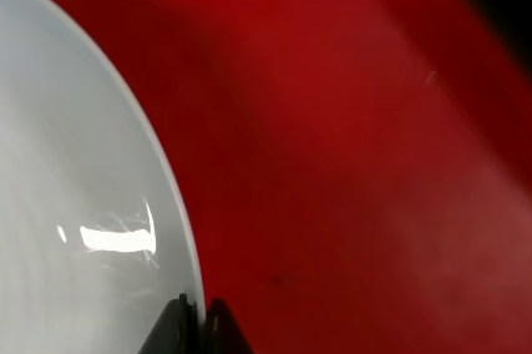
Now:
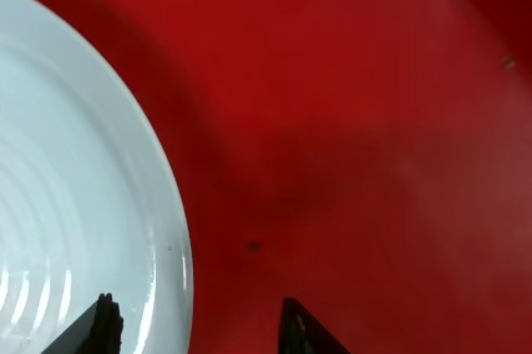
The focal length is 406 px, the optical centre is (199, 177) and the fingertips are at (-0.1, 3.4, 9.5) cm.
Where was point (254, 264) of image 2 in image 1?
[275, 296]
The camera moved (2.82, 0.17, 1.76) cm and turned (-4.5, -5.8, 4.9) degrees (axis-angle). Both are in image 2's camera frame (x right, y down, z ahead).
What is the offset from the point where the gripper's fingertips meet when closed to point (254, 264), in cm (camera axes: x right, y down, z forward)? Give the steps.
Match in image 1: (275, 296)
Lens distortion: small
Without the rotation = (275, 296) rotated by (4.5, 5.8, -4.9) degrees = (325, 256)
Parallax in x = 325 - 254 = 71 px
Pixels from centre = 325 - 199 = 126 px
Depth = (focal length * move right - pixels from centre * move ahead) / parallax = (406 * 2.82 - 126 * 1.76) / 71 = (1144.92 - 221.76) / 71 = 923.16 / 71 = 13.0 cm
Right of the camera = (x - centre x) * depth / focal length = (254 - 199) * 13.0 / 406 = 1.8 cm
Down from the camera = (y - centre y) * depth / focal length = (264 - 177) * 13.0 / 406 = 2.8 cm
From the fingertips = (right, down, depth) - fingertips = (1.8, 2.8, 13.0) - (-0.1, 3.4, 9.5) = (1.9, -0.6, 3.5) cm
Would closing now pinch that exact spot? no
